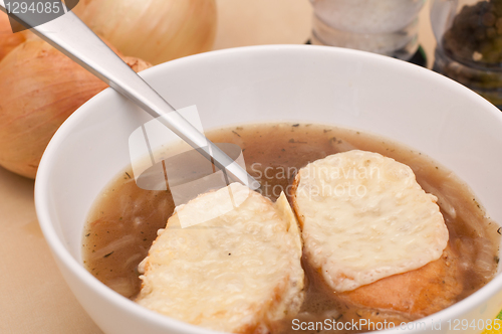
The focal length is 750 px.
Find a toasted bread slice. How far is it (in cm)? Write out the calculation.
Pixel: (375, 238)
Edges: (315, 162), (432, 311)
Size in the image = √((432 - 315)² + (311 - 162)²) = 189 px
Real size ≈ 6.5 cm
Depth = focal length × real size / size in the image = 750 × 6.5 / 189 = 25.8 cm
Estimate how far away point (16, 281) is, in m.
0.291
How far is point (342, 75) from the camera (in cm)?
32.5
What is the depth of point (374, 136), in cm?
32.6
